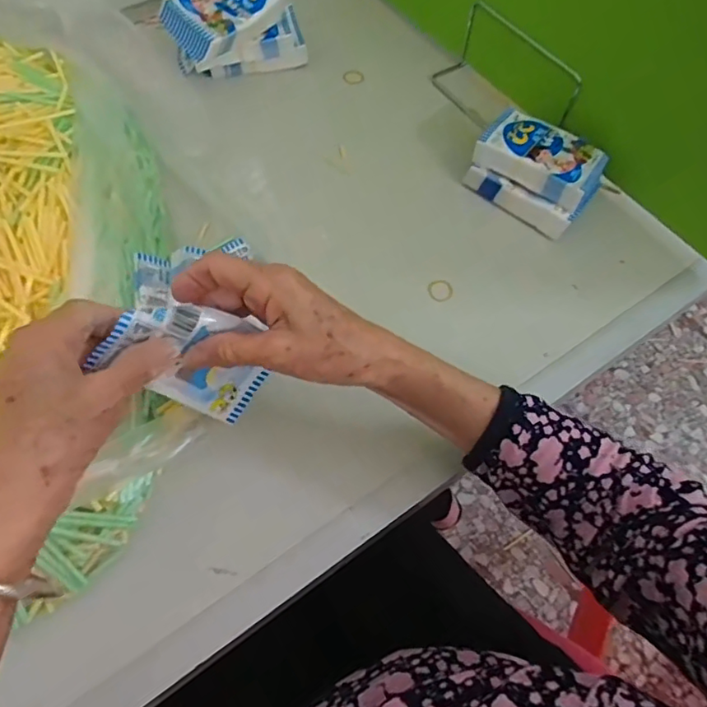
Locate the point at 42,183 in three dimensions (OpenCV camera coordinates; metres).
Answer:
(-0.236, -0.129, 0.414)

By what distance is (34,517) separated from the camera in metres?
0.229

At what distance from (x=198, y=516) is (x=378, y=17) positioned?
0.587 metres

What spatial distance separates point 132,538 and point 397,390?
0.685 ft

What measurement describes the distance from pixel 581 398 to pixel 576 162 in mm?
631

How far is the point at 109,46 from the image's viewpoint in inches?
19.18

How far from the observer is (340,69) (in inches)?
23.70

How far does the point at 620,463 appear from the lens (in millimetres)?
340

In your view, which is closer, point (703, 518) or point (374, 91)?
point (703, 518)

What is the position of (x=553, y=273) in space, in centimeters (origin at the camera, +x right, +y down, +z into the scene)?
(18.1, -7.2, 50.4)

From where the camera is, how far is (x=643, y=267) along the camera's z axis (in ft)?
1.630

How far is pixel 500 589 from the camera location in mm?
865

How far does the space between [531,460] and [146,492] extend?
25.0cm

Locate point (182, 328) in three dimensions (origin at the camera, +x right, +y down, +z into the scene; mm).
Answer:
(-99, -14, 320)

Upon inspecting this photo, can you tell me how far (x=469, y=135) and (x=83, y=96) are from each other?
1.153ft

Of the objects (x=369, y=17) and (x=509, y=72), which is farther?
(x=369, y=17)

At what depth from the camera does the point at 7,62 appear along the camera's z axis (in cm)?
47.7

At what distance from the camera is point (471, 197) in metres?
0.524

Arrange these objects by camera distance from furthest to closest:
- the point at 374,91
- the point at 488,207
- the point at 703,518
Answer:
1. the point at 374,91
2. the point at 488,207
3. the point at 703,518

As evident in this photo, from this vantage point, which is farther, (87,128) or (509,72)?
(509,72)

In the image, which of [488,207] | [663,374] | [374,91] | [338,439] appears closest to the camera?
[338,439]

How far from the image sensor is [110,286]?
40.5 cm
